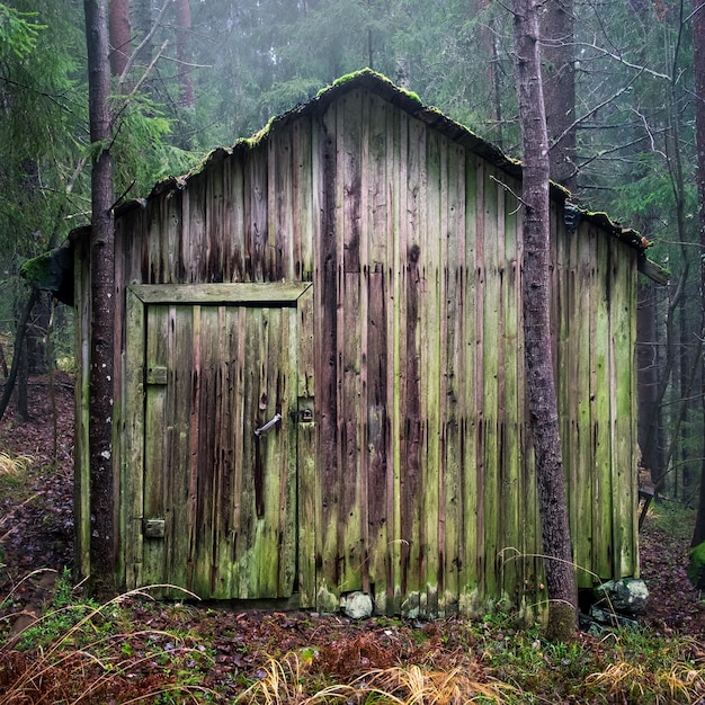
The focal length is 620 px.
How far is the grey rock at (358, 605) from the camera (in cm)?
553.1
